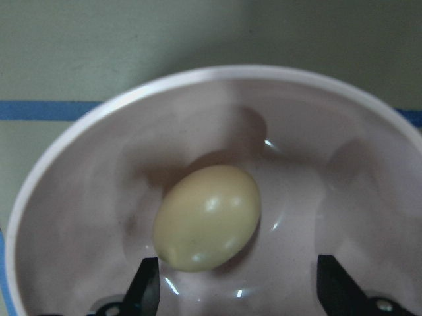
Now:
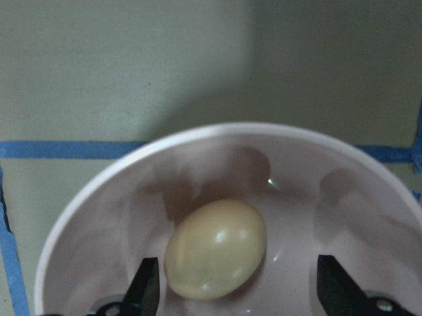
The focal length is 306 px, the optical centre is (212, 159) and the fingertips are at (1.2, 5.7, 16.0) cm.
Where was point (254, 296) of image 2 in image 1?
[249, 266]
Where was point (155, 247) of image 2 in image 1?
[145, 216]
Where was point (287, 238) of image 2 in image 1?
[287, 207]
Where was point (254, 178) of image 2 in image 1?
[253, 142]
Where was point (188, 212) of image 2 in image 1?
[179, 180]
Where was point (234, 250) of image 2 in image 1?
[226, 219]
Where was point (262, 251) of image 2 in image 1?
[256, 220]
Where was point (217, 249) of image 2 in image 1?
[208, 218]
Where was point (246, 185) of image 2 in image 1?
[243, 150]
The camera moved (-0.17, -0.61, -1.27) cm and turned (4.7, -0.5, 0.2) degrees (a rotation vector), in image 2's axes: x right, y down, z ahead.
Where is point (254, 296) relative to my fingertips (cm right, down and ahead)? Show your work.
Same point in image 1: (249, 266)
Lens distortion: small
With the camera's turn undone = (249, 266) rotated by (-4.7, 0.5, -0.2) degrees = (253, 295)
Parallax in x = 253 - 254 = -1 px, too small to triangulate
Depth ≈ 17.9 cm
Right of the camera = (x - centre x) × depth / focal length = (254 - 212) × 17.9 / 306 = 2.5 cm
Down from the camera = (y - centre y) × depth / focal length = (296 - 159) × 17.9 / 306 = 8.0 cm
Offset = (right, down, depth) - fingertips = (2.5, 8.0, 17.9) - (1.2, 5.7, 16.0) = (1.3, 2.3, 1.9) cm
Between the fingers? no
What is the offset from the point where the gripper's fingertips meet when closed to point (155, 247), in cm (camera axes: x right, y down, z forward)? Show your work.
Same point in image 1: (145, 216)
Lens distortion: small
With the camera's turn undone = (145, 216) rotated by (-4.7, 0.5, -0.2) degrees = (147, 243)
Parallax in x = 147 - 155 = -8 px, too small to triangulate
Depth ≈ 17.0 cm
Right of the camera = (x - centre x) × depth / focal length = (155 - 212) × 17.0 / 306 = -3.2 cm
Down from the camera = (y - centre y) × depth / focal length = (247 - 159) × 17.0 / 306 = 4.9 cm
Offset = (right, down, depth) - fingertips = (-3.2, 4.9, 17.0) - (1.2, 5.7, 16.0) = (-4.4, -0.8, 1.0) cm
Between the fingers? maybe
